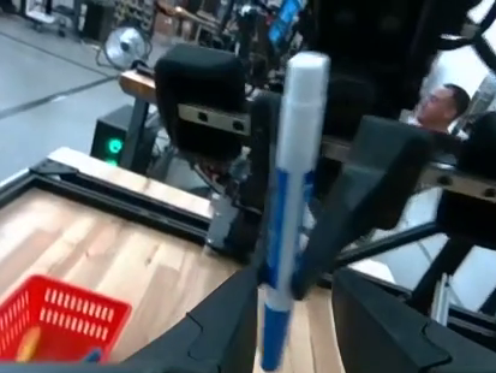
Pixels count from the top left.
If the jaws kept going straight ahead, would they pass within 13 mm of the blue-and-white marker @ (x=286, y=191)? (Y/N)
N
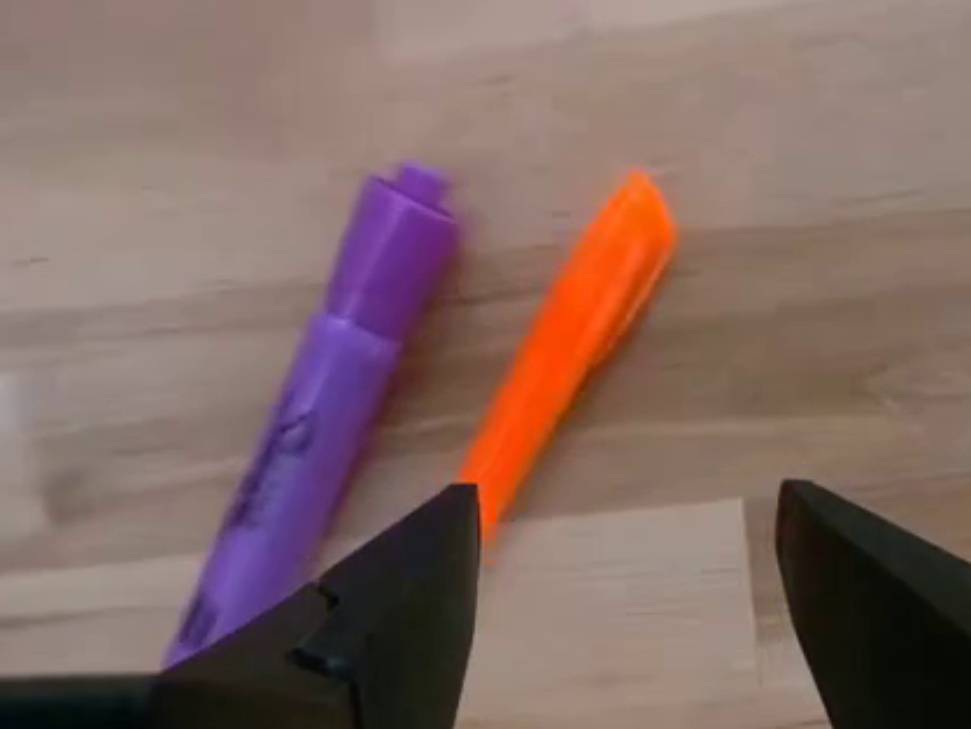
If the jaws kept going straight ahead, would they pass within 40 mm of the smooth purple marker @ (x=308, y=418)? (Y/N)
N
